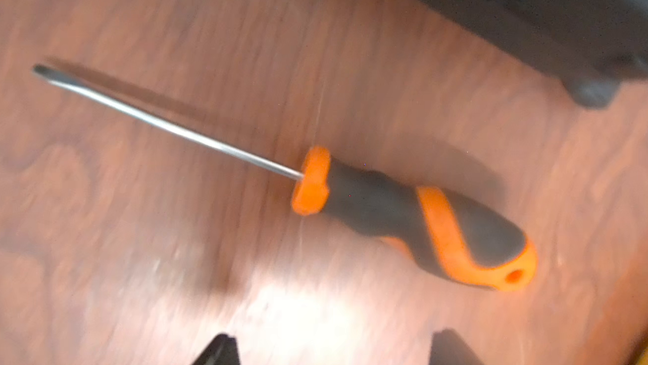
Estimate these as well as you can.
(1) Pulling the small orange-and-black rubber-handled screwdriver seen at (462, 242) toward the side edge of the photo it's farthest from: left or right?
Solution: left
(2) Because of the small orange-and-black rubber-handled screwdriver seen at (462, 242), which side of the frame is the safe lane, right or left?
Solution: left
